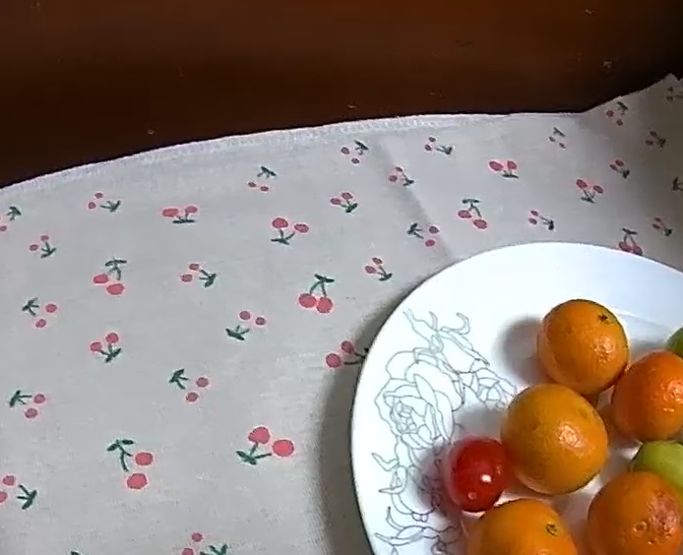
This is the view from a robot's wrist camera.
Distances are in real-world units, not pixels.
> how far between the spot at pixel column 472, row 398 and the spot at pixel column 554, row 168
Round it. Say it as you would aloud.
Sixteen centimetres
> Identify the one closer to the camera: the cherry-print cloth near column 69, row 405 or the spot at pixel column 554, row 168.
The cherry-print cloth near column 69, row 405
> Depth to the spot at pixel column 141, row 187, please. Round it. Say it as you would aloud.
Thirty-one centimetres
